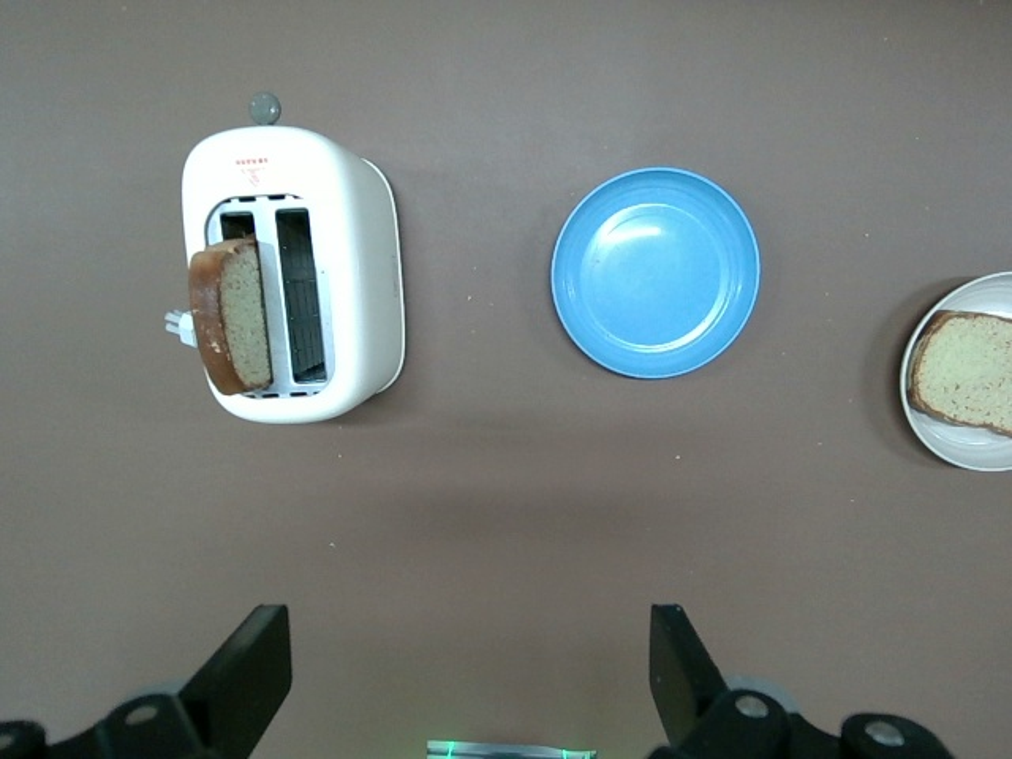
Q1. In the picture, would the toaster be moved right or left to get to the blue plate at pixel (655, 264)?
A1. Right

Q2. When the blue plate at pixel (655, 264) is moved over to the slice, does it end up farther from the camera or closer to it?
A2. Closer

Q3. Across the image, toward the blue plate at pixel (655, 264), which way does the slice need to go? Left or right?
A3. Right

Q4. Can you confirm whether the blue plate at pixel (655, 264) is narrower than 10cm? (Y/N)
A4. N

